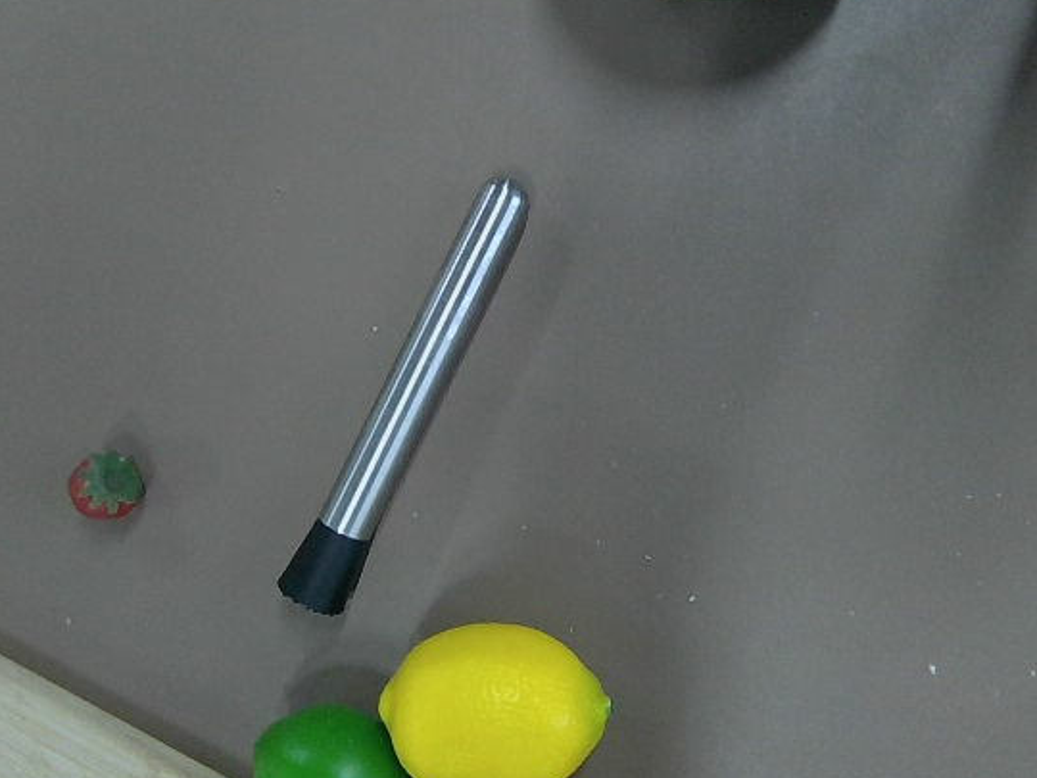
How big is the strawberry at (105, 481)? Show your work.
Real size: about 3.0 cm
Endpoints: (105, 452), (105, 517)
Size in pixels = 517 - 452 = 65 px
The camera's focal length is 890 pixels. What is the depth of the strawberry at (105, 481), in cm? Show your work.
Depth = focal length * real size / size in pixels = 890 * 3.0 / 65 = 41.1 cm
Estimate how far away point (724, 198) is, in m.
0.39
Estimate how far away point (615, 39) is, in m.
0.41
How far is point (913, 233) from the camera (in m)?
0.37
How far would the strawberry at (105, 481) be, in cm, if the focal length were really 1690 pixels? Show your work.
Depth = focal length * real size / size in pixels = 1690 * 3.0 / 65 = 78.0 cm
